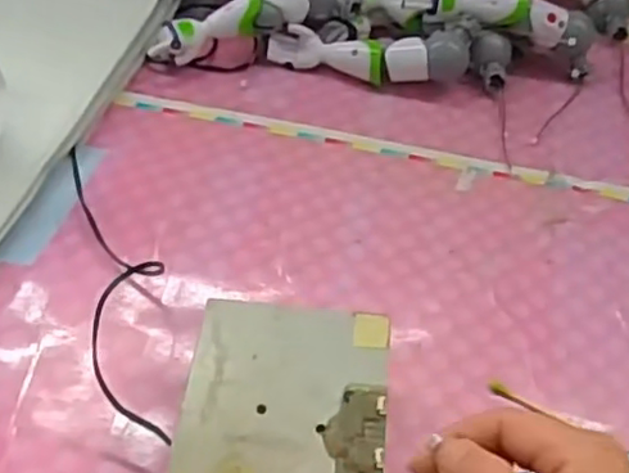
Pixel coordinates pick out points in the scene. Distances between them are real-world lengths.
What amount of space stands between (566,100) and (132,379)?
0.384 metres

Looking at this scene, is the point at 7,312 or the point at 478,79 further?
the point at 478,79

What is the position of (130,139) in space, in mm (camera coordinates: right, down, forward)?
(-126, -67, 537)

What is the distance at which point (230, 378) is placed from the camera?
351 mm

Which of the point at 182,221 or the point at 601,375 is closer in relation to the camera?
the point at 601,375

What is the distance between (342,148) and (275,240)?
0.101m

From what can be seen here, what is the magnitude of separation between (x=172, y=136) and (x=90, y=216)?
0.090 m

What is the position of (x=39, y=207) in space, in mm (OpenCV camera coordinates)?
(-170, -18, 488)

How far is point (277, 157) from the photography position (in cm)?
53.0

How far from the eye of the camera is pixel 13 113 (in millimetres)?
466

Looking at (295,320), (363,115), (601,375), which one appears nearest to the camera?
(295,320)

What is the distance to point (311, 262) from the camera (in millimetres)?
464

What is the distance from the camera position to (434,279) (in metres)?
0.457

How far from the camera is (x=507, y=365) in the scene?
0.422 metres

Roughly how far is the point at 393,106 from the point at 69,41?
0.233m

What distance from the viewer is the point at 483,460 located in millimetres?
288

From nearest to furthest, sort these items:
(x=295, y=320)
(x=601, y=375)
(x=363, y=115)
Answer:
(x=295, y=320), (x=601, y=375), (x=363, y=115)

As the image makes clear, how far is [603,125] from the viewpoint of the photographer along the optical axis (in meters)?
0.567

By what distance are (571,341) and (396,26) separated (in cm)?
30.0

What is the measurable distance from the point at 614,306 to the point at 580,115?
185 millimetres

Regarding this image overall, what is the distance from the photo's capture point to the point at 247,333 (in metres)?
0.368

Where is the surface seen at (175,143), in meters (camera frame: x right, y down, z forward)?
(-0.095, -0.064, 0.534)

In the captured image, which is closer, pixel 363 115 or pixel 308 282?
pixel 308 282
